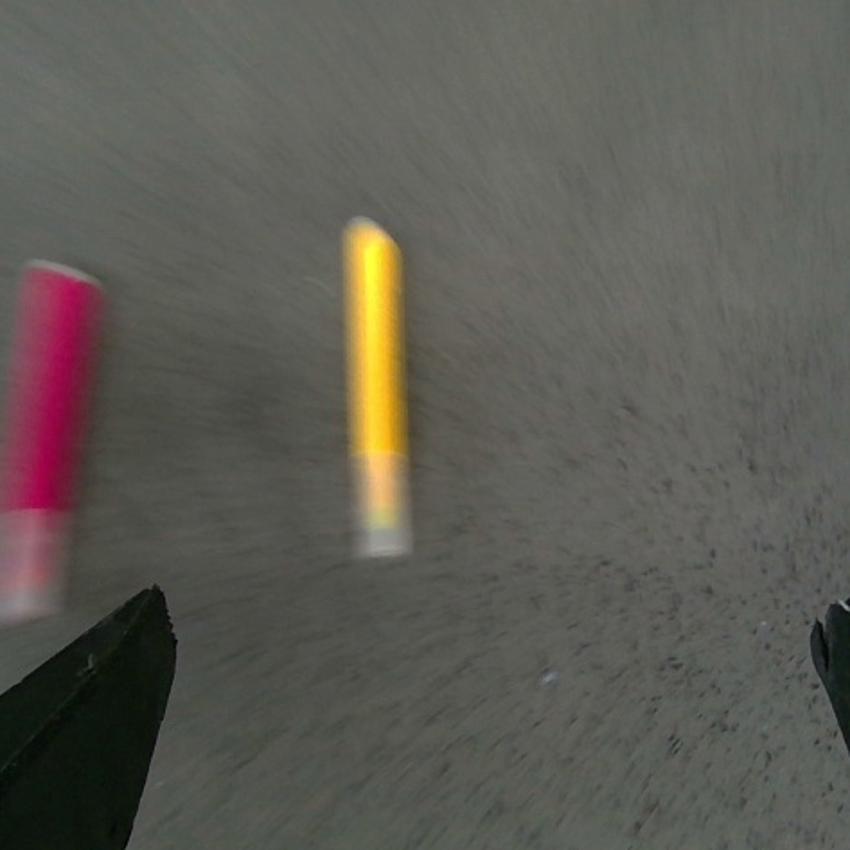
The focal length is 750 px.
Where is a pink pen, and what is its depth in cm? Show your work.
Position in the image: (20, 583)
Edge pixels: (3, 440), (80, 451)
Apparent size = √((80 − 3)² + (451 − 440)²) = 78 px
Physical size ≈ 2.7 cm
Depth = focal length × physical size ÷ apparent size = 750 × 2.7 ÷ 78 = 26.0 cm
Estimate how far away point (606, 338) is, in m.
0.297
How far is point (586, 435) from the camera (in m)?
0.282
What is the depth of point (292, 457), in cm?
27.1
